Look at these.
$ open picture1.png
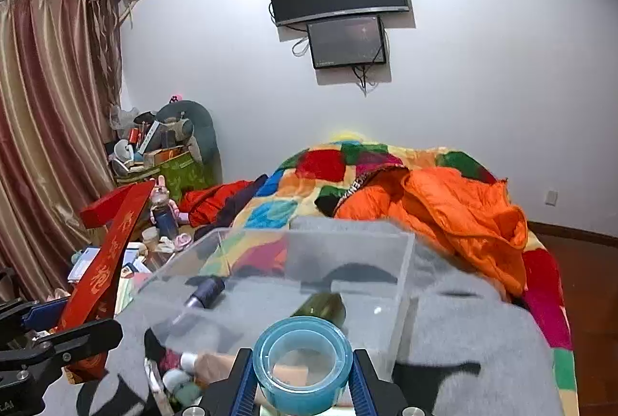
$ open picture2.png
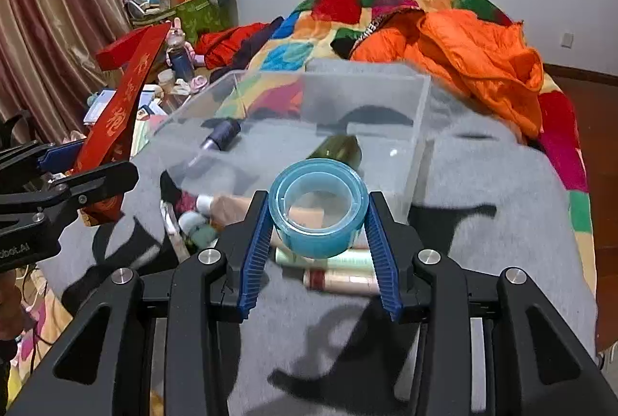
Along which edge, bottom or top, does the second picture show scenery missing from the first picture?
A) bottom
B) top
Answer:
A)
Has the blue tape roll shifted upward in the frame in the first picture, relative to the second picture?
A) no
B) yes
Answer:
A)
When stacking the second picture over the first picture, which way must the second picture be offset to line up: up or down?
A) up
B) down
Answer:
B)
